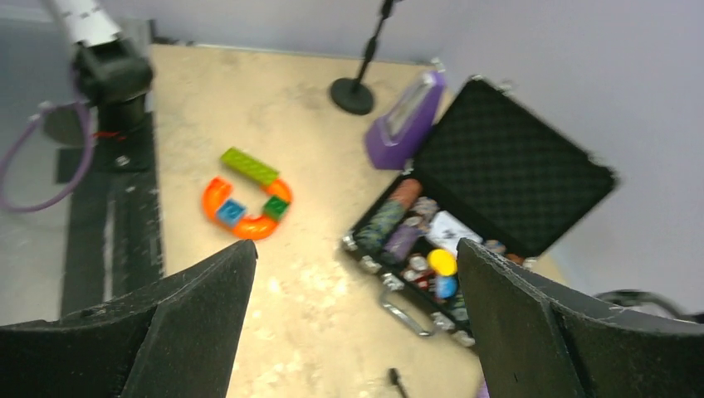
> Camera-to-point at (76, 271) range? Round it.
The distance between the lens and the point at (76, 271) is 0.45 m.
> How much is the distance from the point at (76, 271) to the point at (600, 360)? Round it.
Between the point at (76, 271) and the point at (600, 360), the distance is 0.56 m.
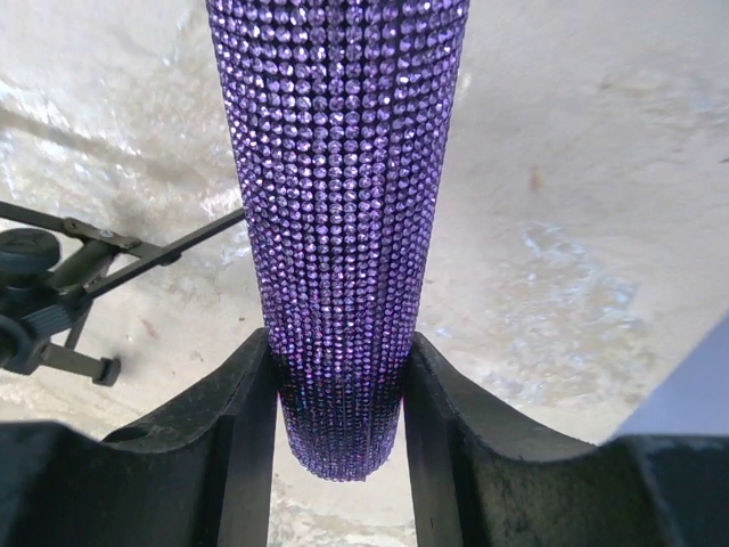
> Camera-to-point at (199, 117) range? Round it.
The distance between the lens and the point at (199, 117) is 0.23 m.
> How much is the distance from the point at (459, 33) to the point at (82, 423)? Round it.
Between the point at (459, 33) and the point at (82, 423), the distance is 0.34 m.
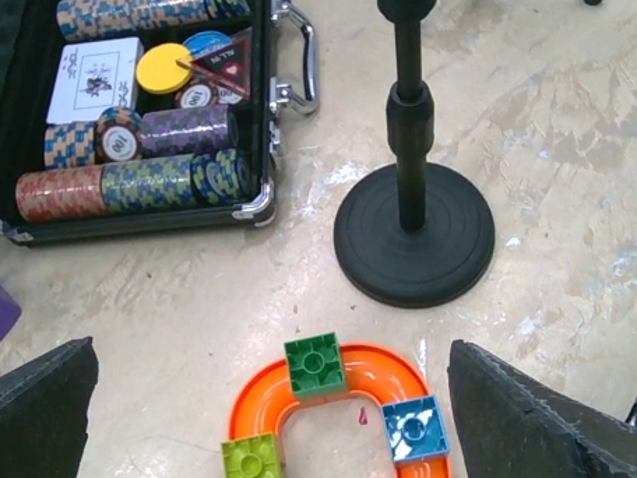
> Camera-to-point at (605, 69) range? Round it.
The distance between the lens and the point at (605, 69) is 0.47 m.
> How much is the distance from the point at (327, 267) to the point at (572, 341)? Round it.
Between the point at (327, 267) and the point at (572, 341), the distance is 0.16 m.
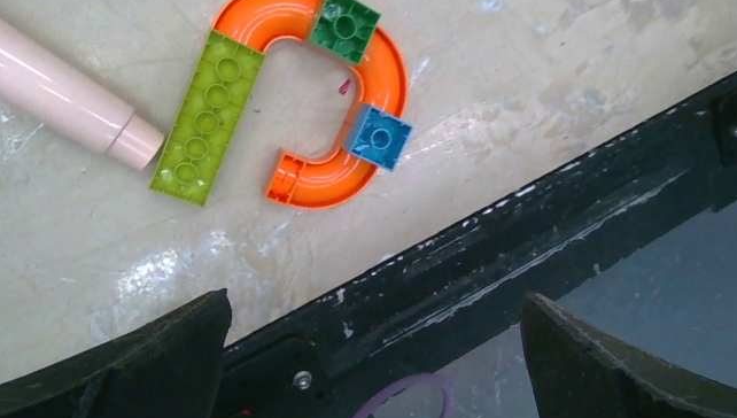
> Camera-to-point at (288, 14) range? Round it.
The distance between the lens and the point at (288, 14) is 0.29 m.
> How much is the distance from the point at (538, 365) to the point at (74, 2)? Round it.
Between the point at (538, 365) and the point at (74, 2), the distance is 0.29 m.
